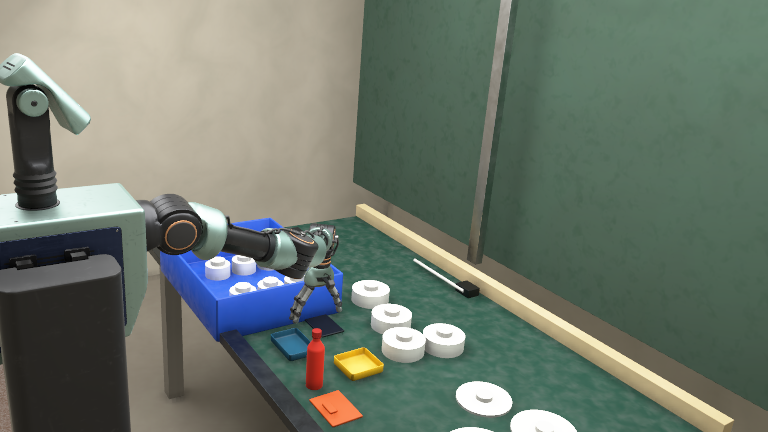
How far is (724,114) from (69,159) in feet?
10.66

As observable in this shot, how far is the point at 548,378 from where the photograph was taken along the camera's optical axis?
2176 mm

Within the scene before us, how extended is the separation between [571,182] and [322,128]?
228.6cm

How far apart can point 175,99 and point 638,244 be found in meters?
2.74

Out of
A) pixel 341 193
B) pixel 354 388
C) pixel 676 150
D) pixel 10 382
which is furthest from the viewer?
pixel 341 193

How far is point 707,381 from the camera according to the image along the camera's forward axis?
311.3 centimetres

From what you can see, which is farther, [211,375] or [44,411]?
[211,375]

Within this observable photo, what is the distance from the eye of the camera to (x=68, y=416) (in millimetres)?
1103

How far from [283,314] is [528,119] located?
1.30 meters

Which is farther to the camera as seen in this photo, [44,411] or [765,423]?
[765,423]

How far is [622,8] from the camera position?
7.785ft

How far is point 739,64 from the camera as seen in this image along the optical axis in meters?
2.06

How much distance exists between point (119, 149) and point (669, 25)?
2973mm

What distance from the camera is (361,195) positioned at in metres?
4.95

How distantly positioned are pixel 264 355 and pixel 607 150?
144.3 cm

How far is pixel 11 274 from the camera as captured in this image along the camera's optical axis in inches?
41.01

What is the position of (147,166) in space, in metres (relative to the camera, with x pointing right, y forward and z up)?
(-1.405, 3.990, 0.294)

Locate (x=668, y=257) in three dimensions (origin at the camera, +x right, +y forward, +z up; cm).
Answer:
(99.6, 235.2, -14.5)

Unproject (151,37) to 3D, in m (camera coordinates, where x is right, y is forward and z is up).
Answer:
(-1.302, 3.763, 1.000)

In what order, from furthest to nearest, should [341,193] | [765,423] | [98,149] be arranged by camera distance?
[341,193] → [98,149] → [765,423]

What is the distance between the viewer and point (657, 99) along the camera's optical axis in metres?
2.31

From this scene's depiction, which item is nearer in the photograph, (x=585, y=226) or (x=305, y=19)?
(x=585, y=226)

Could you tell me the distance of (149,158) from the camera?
3981 millimetres
